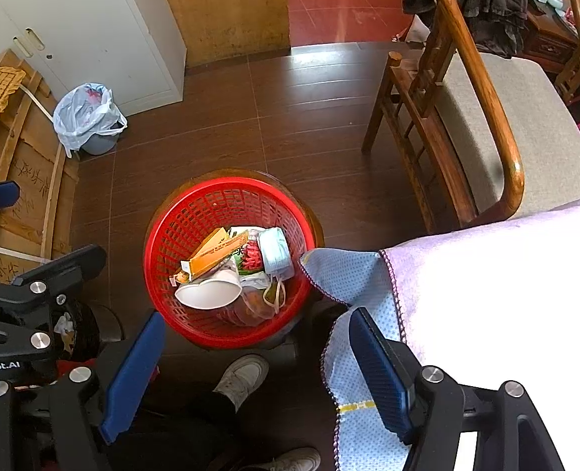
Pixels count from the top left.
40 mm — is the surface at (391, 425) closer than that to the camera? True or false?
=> false
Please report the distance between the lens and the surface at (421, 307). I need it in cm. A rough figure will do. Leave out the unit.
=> 14
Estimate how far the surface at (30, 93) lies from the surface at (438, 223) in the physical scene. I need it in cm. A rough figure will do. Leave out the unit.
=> 131
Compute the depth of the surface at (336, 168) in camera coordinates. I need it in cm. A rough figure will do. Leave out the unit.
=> 104
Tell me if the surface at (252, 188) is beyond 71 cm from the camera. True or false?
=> false
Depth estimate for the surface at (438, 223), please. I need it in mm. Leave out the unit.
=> 643
